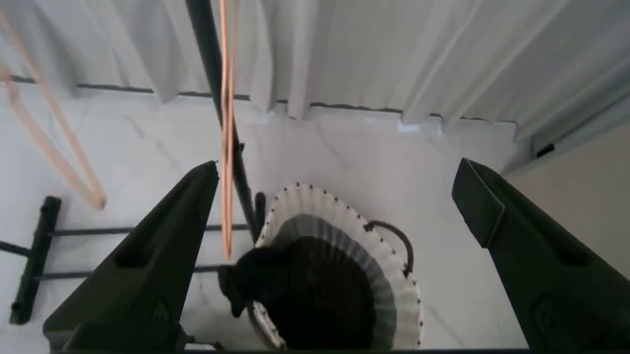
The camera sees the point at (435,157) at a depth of five feet.
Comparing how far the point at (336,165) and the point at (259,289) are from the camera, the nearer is the point at (259,289).
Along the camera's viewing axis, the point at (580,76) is four feet out.
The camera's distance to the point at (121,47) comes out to four feet.
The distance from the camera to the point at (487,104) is five feet.
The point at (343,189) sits four feet from the camera.
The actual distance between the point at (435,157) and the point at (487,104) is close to one foot.
